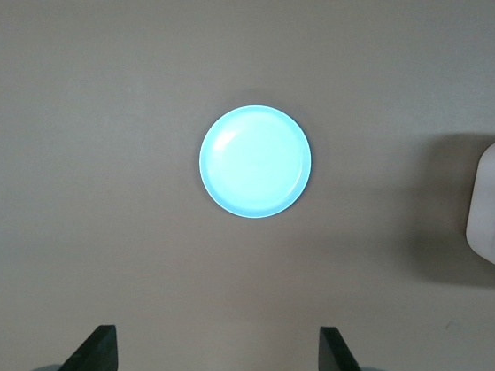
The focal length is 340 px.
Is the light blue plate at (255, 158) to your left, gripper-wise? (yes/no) No.
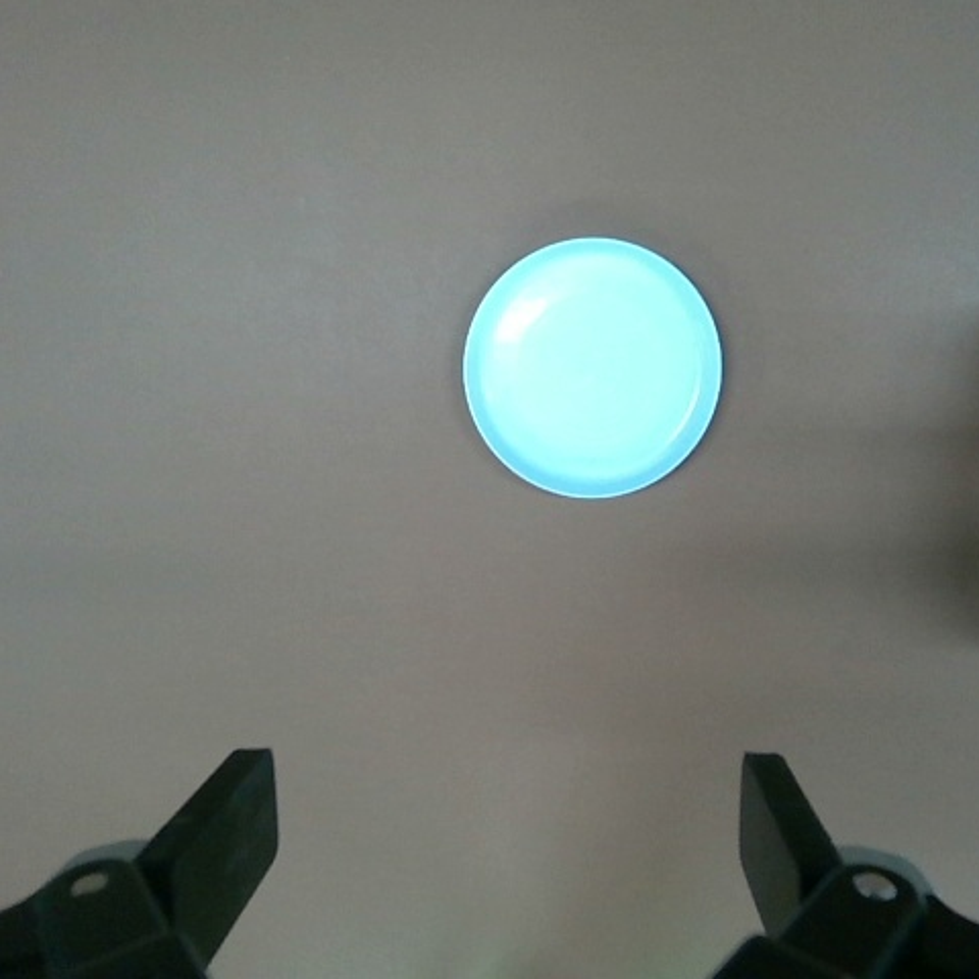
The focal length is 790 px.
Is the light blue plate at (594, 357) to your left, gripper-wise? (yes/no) No.
